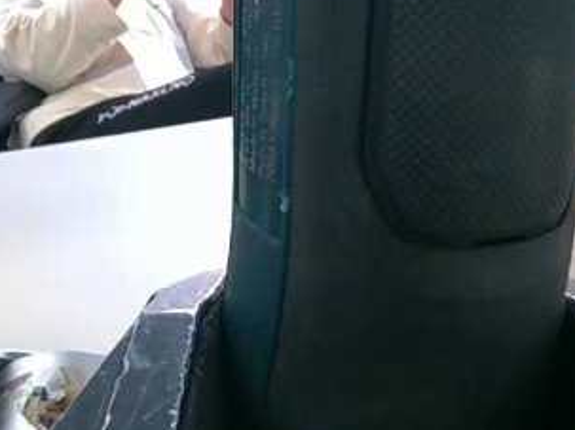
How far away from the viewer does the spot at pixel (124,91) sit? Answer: Close to 110.3 cm.
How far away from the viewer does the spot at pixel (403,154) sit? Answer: Close to 6.4 cm.
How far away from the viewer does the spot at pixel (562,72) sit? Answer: Close to 6.4 cm.
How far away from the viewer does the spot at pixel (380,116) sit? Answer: Close to 6.3 cm.
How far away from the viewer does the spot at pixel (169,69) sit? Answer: Close to 113.4 cm.
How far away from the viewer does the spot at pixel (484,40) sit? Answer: Close to 6.1 cm.
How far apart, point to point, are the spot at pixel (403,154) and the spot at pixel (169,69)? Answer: About 110.7 cm, straight-line.
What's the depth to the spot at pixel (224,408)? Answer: About 8.0 cm.
